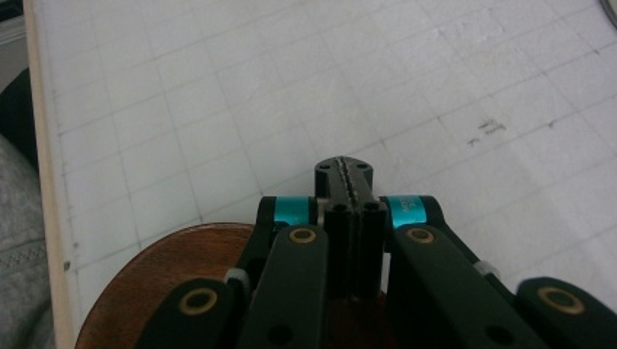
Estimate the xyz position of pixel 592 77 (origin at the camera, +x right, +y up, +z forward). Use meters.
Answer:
(0.108, 0.037, 0.120)

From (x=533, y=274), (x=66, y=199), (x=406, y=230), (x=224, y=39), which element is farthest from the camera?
(x=224, y=39)

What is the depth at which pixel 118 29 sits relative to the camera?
150 mm

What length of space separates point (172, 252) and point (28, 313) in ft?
0.337

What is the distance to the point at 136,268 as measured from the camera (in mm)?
93

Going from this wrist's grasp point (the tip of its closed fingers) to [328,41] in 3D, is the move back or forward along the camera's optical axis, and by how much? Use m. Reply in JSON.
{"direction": "forward", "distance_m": 0.024}

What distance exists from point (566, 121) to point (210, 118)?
13.4 centimetres

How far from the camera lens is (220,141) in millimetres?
123

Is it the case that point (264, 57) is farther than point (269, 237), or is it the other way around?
point (264, 57)

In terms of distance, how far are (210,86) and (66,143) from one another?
64mm

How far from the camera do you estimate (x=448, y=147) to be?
11.4 cm

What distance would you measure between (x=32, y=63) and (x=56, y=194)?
0.072 m

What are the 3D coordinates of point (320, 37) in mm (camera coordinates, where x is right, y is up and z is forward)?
(6, 60, 137)

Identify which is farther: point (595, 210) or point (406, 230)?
point (595, 210)

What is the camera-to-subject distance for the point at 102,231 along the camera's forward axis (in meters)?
0.114

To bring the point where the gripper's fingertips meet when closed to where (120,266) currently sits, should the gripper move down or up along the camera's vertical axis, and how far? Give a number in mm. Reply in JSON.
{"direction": "down", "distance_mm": 26}

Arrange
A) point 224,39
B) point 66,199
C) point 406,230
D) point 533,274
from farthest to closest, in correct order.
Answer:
point 224,39
point 66,199
point 533,274
point 406,230

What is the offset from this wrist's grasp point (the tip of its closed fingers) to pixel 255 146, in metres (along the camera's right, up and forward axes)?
(-0.029, 0.017, 0.008)

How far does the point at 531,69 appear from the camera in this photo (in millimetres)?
123

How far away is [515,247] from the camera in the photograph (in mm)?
100

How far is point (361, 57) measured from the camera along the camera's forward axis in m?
0.131

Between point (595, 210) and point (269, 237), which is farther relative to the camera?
point (595, 210)

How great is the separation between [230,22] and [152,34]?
1.48 inches

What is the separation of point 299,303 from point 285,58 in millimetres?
111

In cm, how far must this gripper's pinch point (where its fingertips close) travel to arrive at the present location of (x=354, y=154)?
1.6

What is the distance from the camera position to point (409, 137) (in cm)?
11.7

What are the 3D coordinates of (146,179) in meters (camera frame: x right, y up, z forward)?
(-0.062, -0.002, 0.120)
